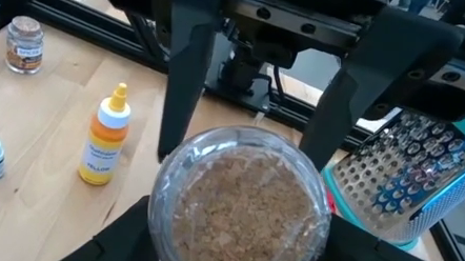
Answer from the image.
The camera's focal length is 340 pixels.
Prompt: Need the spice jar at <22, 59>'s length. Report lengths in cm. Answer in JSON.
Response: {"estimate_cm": 6.6}

